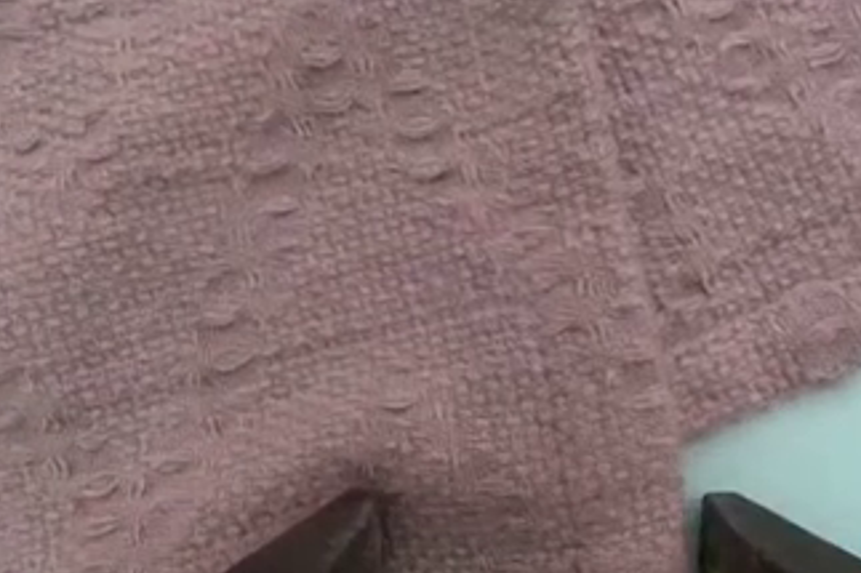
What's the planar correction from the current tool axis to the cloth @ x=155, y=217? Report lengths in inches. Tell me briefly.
Go 2.0 inches left and 1.4 inches up.
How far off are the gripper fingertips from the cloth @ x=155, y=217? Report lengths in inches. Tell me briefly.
Around 2.6 inches to the cloth @ x=155, y=217.
